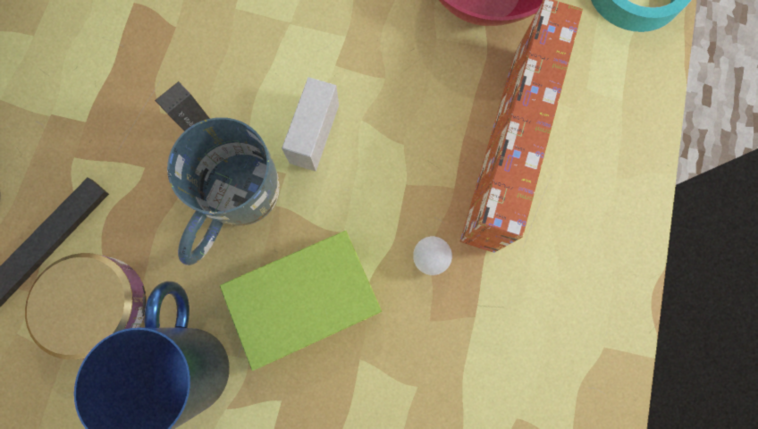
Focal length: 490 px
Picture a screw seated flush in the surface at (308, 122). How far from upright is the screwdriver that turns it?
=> approximately 0 deg
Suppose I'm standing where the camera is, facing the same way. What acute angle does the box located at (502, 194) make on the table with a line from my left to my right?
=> approximately 72 deg
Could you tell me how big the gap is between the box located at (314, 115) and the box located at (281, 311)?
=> approximately 68 mm
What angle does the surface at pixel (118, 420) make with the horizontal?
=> approximately 89 deg
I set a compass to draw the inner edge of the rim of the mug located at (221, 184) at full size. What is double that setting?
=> approximately 75 mm
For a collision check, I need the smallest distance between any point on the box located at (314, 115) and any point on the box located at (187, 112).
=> approximately 77 mm
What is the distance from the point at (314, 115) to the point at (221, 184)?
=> approximately 109 mm
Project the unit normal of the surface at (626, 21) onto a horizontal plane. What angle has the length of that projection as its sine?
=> approximately 90 deg
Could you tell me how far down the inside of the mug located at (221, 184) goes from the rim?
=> approximately 71 mm
